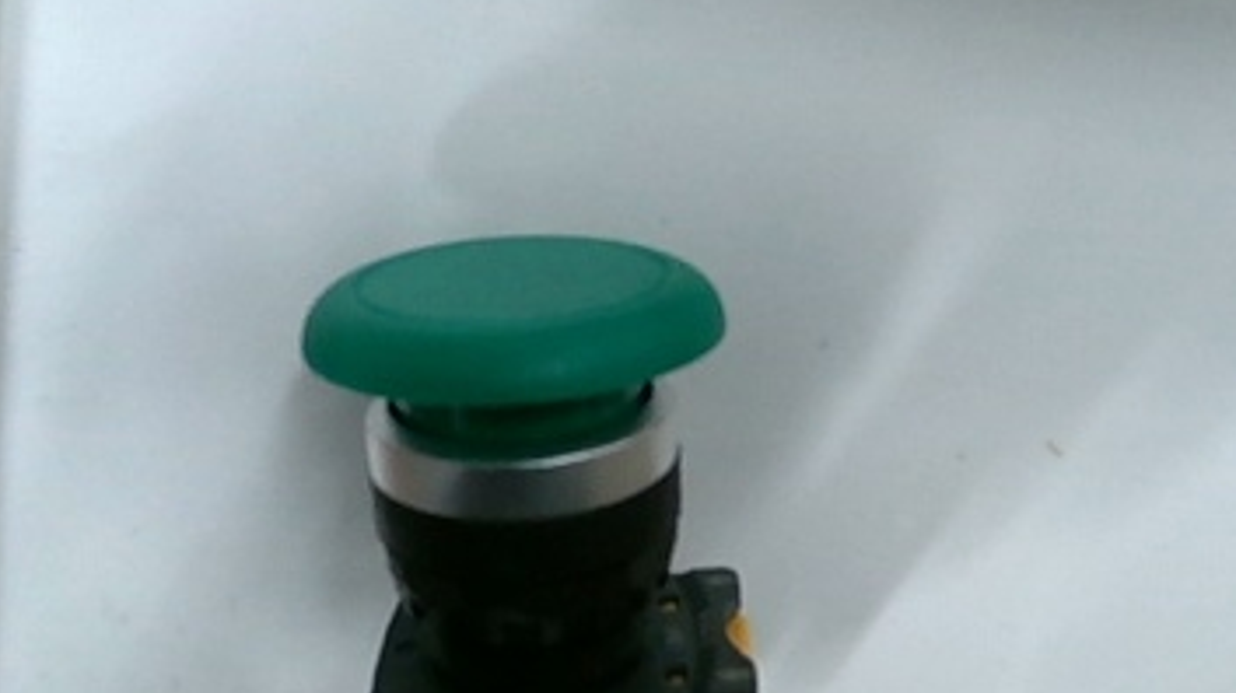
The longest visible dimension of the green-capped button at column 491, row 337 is 4 cm.
